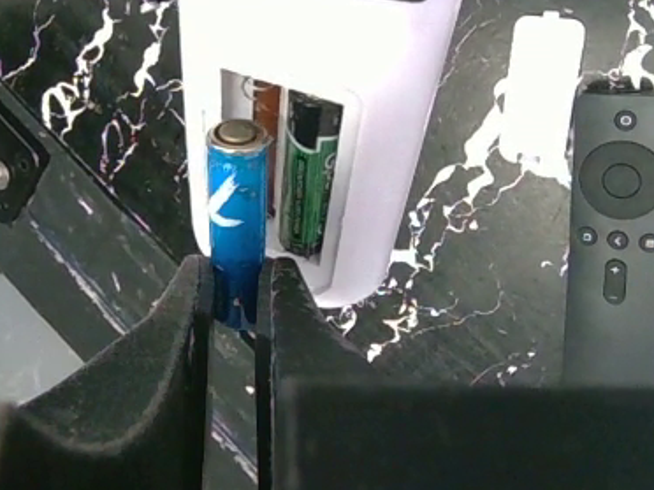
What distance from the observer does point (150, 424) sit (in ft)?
0.229

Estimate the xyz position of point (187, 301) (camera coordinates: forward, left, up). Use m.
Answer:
(0.114, 0.021, -0.008)

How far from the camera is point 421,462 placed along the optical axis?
0.034m

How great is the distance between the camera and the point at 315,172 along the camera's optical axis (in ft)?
0.432

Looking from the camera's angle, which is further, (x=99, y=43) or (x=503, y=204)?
(x=99, y=43)

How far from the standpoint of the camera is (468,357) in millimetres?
383

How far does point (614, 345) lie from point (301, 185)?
24.2cm

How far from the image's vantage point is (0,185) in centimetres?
48.7

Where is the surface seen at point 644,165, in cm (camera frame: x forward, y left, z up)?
(30.1, -12.3, 3.1)

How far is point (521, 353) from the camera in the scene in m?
0.369

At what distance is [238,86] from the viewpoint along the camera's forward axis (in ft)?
0.412

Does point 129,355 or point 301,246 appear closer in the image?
point 129,355

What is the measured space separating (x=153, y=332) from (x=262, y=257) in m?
0.042

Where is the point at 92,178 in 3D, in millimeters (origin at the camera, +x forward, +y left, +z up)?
(456, 144, 41)

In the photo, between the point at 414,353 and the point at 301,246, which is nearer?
the point at 301,246

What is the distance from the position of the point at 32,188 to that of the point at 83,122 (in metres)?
0.070

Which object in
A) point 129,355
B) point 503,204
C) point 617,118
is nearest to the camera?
point 129,355

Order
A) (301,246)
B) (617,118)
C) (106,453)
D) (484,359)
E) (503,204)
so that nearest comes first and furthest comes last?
1. (106,453)
2. (301,246)
3. (617,118)
4. (503,204)
5. (484,359)

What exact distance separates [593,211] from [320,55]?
9.20 inches

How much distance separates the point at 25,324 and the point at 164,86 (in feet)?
0.752

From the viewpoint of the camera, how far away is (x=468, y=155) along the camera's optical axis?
1.128 feet

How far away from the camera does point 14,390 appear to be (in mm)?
567

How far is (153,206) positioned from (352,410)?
1.362 feet
